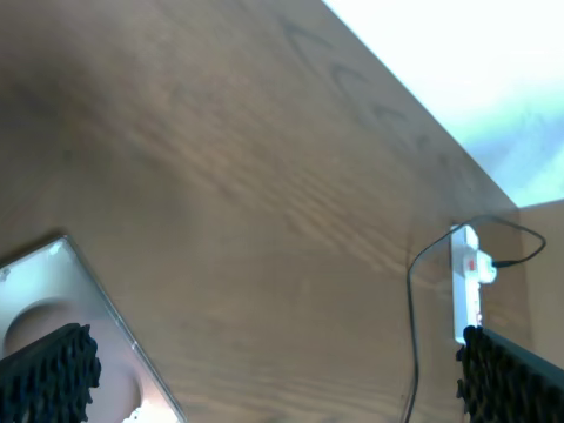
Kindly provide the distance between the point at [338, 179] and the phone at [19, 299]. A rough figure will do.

about 14 inches

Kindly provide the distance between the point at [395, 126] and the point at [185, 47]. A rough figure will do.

about 16 inches

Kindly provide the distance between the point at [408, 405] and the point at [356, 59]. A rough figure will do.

about 20 inches

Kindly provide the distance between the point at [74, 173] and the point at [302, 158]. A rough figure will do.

about 10 inches

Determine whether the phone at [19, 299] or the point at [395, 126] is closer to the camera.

the phone at [19, 299]

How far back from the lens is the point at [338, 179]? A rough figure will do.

about 19 inches

